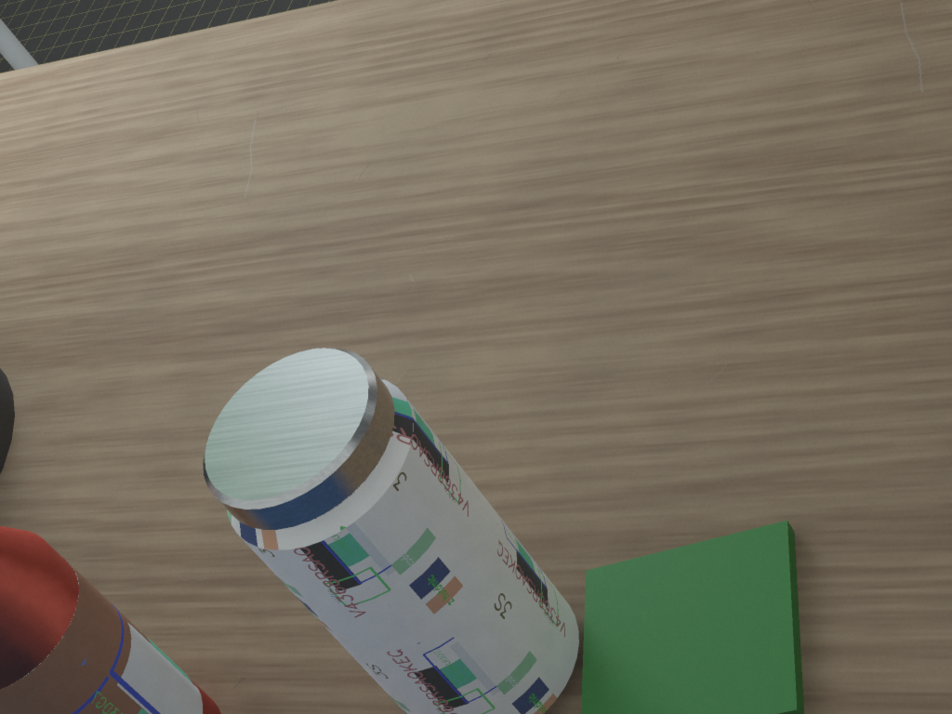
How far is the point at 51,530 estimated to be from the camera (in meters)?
0.892

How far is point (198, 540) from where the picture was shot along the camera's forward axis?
33.04 inches

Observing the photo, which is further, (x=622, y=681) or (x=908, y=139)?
(x=908, y=139)

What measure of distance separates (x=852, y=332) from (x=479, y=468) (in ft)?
0.510

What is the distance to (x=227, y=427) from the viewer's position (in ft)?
2.076

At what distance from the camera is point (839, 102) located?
2.710ft

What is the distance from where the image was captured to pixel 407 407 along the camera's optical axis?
62.8 centimetres

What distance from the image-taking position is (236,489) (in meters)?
0.611

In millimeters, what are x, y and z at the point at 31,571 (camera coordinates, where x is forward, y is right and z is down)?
(684, -153, 74)

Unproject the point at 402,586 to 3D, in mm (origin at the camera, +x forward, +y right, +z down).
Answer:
(628, -23, 72)

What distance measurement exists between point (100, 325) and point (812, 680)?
458mm

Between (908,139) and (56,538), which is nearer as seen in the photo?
(908,139)

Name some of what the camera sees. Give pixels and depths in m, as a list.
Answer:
- jar (388, 539): 0.616 m

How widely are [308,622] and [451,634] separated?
0.142 m

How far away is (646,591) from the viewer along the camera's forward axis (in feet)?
2.285

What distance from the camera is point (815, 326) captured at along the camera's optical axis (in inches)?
29.54

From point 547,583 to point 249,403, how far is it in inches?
5.04

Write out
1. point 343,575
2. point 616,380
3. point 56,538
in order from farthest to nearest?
point 56,538 > point 616,380 > point 343,575
